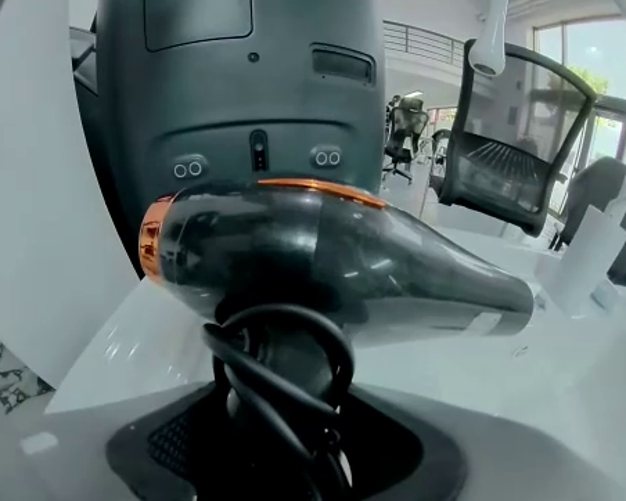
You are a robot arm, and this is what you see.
Between pixel 380,248 and pixel 135,162, the lens is nearest to pixel 380,248.
Relative to the camera, pixel 348,125 is deeper than pixel 226,103 by 7.6 centimetres.
Pixel 380,248 lies at a distance from pixel 97,184 of about 40.3 centimetres.
